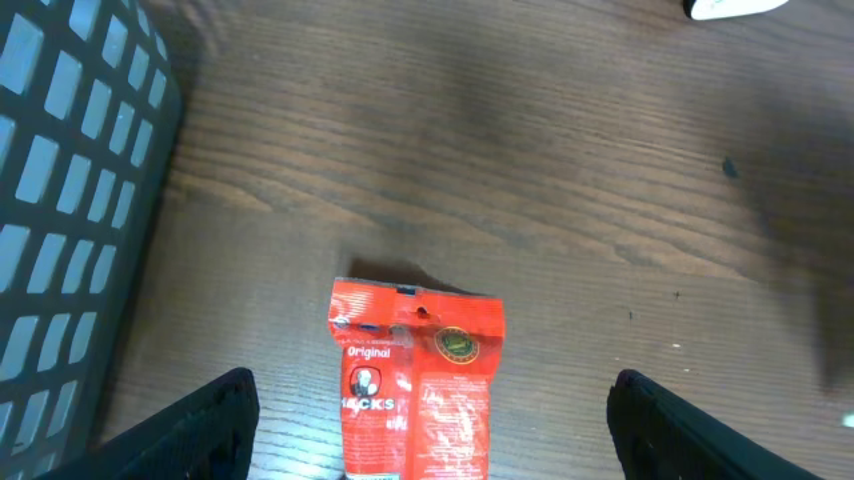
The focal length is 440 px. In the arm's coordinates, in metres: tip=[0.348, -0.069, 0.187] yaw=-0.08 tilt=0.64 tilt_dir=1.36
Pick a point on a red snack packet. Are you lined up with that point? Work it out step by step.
Red snack packet: at (419, 338)
Going straight down, the gripper lands at: (401, 347)
Error right in the image ≈ 0.011 m
Error up in the image ≈ 0.005 m
Image right, in the arm's axes = (cos(yaw), sin(yaw)) = (cos(-0.08), sin(-0.08)) = (0.997, -0.080)
Image up, in the arm's axes = (-sin(yaw), cos(yaw)) = (0.080, 0.997)
Move = error right × image right + error up × image up = 0.011 × (0.997, -0.080) + 0.005 × (0.080, 0.997) = (0.011, 0.004) m
Target = tip + move = (0.348, -0.069) + (0.011, 0.004) = (0.359, -0.065) m
Distance to move = √(0.011² + 0.004²) = 0.012 m
Lined up (within 0.02 m)? 0.012 < 0.02, so yes
